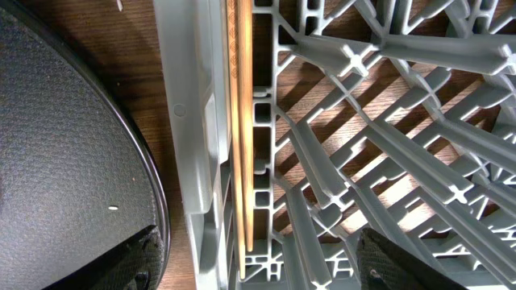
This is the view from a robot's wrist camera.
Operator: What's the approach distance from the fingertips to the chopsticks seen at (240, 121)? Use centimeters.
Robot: Roughly 8.0 cm.
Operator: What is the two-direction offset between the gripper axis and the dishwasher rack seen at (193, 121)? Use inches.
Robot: The gripper should go 0.8 in to the left and 1.7 in up.
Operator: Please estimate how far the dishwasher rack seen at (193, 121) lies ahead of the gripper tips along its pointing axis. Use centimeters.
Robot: About 0.6 cm, forward only.
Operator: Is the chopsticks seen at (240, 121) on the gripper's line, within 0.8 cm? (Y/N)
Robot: N.
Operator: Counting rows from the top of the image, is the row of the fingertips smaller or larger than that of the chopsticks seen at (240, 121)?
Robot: The row number is larger for the fingertips.
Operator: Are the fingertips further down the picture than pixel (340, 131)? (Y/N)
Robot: Y.
